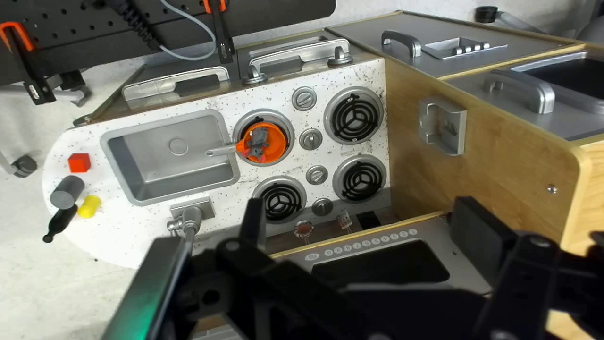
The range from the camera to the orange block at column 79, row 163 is 68 cm.
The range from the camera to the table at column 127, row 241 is 81 cm.
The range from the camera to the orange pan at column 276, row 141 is 73 cm.
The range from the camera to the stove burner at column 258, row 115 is 72 cm.
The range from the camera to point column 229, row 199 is 81 cm.
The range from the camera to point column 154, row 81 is 78 cm.
